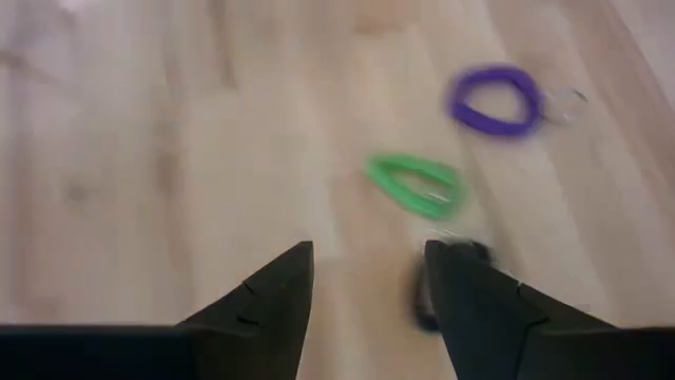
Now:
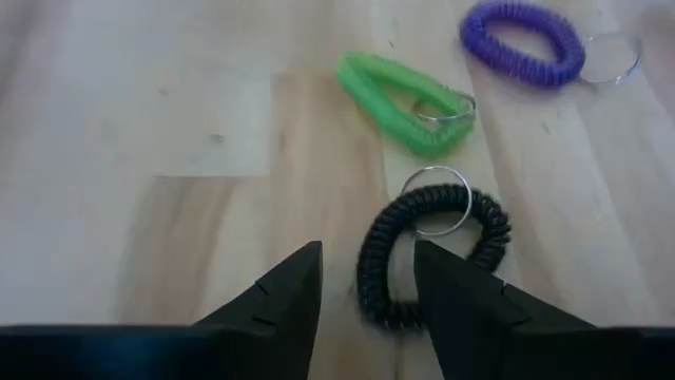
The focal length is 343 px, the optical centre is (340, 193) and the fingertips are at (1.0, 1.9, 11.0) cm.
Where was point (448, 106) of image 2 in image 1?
[448, 181]
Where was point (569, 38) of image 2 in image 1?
[532, 89]
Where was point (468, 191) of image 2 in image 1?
[473, 247]
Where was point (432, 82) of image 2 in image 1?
[433, 165]
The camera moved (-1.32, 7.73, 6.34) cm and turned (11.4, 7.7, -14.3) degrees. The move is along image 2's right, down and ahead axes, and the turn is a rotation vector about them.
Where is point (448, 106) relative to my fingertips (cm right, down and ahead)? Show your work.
Match in image 1: (448, 181)
Lens distortion: small
With the camera's turn undone = (448, 181) rotated by (-11.4, -7.7, 14.3) degrees = (392, 270)
Disparity in y = 270 − 106 = 164 px
Pixels from centre = 270 − 193 = 77 px
Depth = (focal length × move down − pixels from centre × move ahead) / disparity = (343 × 7.73 − 77 × 6.34) / 164 = (2651.39 − 488.18) / 164 = 2163.21 / 164 = 13.2 cm
Right of the camera = (x − centre x) × depth / focal length = (448 − 340) × 13.2 / 343 = 4.2 cm
Down from the camera = (y − centre y) × depth / focal length = (106 − 193) × 13.2 / 343 = -3.3 cm
Offset = (right, down, depth) − fingertips = (4.2, -3.3, 13.2) − (1.0, 1.9, 11.0) = (3.2, -5.2, 2.2) cm
If I closed now, would that point be between the fingertips? no
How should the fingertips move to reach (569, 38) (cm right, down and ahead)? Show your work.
Match in image 1: (532, 89)
Lens distortion: small
With the camera's turn undone = (532, 89) rotated by (-11.4, -7.7, 14.3) degrees = (481, 204)
Disparity in y = 204 − 38 = 166 px
Pixels from centre = 204 − 193 = 11 px
Depth = (focal length × move down − pixels from centre × move ahead) / disparity = (343 × 7.73 − 11 × 6.34) / 166 = (2651.39 − 69.74) / 166 = 2581.65 / 166 = 15.6 cm
Right of the camera ≈ 10.6 cm
Down from the camera ≈ -7.1 cm
Offset = (right, down, depth) − fingertips = (10.6, -7.1, 15.6) − (1.0, 1.9, 11.0) = (9.6, -9.0, 4.6) cm
If I closed now, would that point be between the fingertips? no
